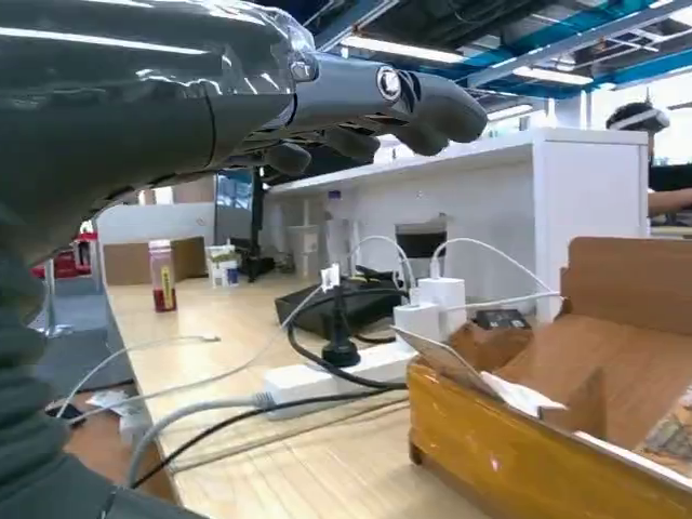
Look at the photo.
How far are pixel (474, 347) and pixel (430, 407) from each other?
Options: 124mm | 69mm
69mm
Tell me the distance from the viewpoint to pixel (480, 243).
Options: 695mm | 1092mm
695mm
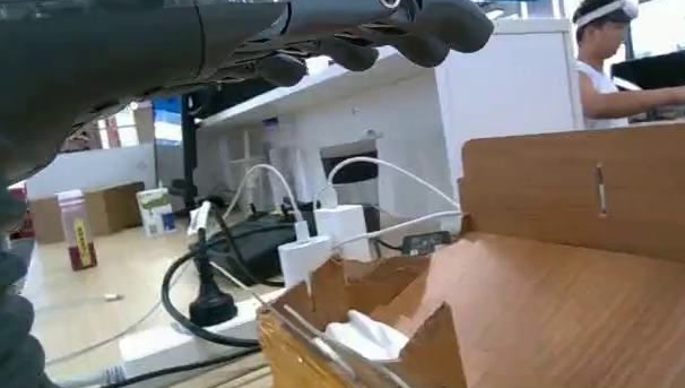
How far are pixel (529, 216) and pixel (269, 270) from each other?
Options: 188mm | 331mm
331mm
Tell me the distance from the viewpoint to pixel (529, 216).
Options: 278mm | 138mm
278mm
